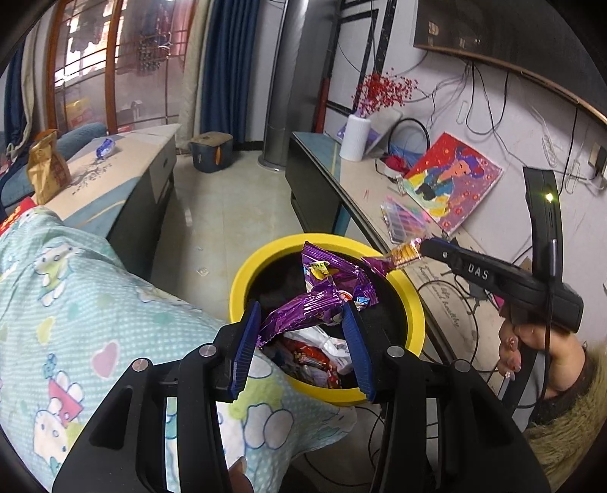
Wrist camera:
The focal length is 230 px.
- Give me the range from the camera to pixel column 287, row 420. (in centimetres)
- approx. 14.6 cm
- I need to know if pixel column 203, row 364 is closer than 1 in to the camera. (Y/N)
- N
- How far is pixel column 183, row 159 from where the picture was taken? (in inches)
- approx. 66.9 in
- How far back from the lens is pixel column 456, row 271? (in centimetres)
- approx. 16.2 cm
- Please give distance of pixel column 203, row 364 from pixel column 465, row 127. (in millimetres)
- approx. 940 mm
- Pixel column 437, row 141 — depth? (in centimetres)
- approx. 70.6 cm
